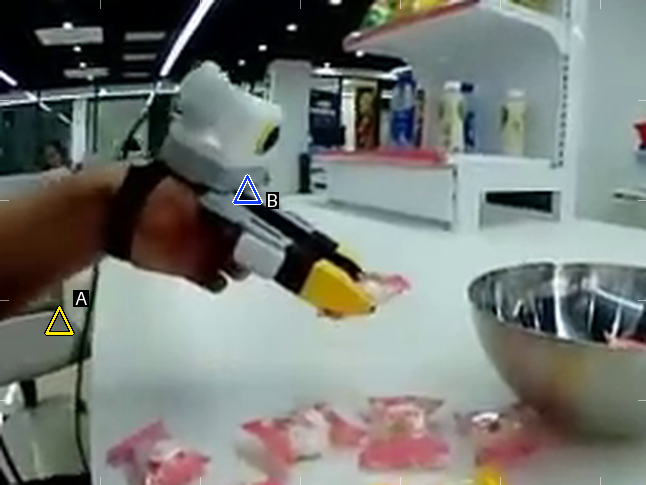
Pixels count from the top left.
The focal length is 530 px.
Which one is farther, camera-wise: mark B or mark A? mark A
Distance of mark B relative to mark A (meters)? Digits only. 1.662
